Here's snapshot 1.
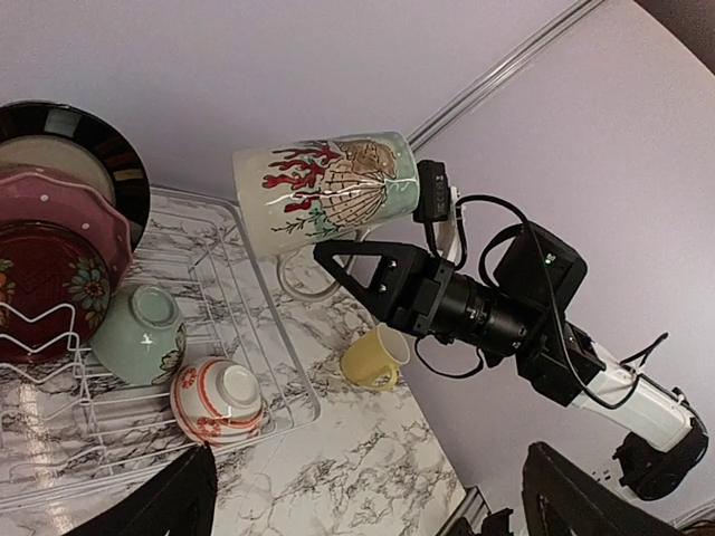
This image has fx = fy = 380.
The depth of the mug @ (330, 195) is 27 cm.
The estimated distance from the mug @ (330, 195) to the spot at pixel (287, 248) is 5 cm.
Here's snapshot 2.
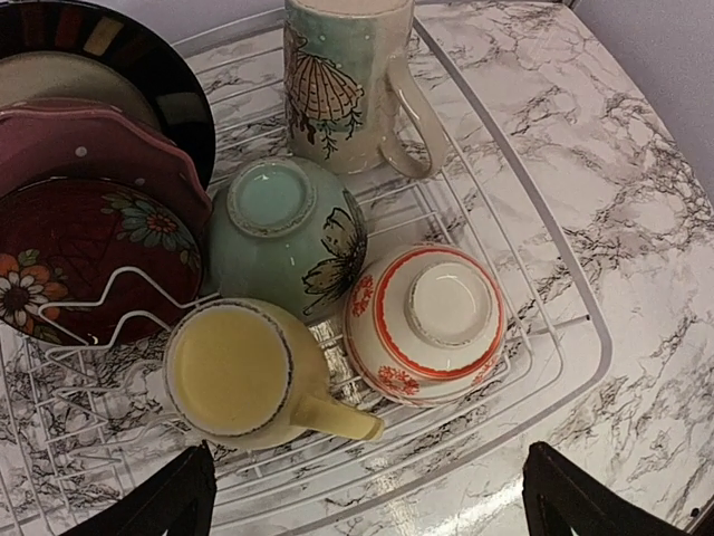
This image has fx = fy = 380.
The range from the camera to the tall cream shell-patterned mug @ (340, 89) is 21 cm.
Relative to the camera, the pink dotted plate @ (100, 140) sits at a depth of 14 cm.
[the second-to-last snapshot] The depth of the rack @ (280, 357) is 55 cm.
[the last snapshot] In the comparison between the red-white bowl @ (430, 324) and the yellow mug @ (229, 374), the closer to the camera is the yellow mug.
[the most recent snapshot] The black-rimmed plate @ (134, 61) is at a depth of 15 cm.
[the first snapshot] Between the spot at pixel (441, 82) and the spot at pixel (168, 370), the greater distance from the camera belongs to the spot at pixel (441, 82).
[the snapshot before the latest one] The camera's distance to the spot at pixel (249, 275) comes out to 61 cm.
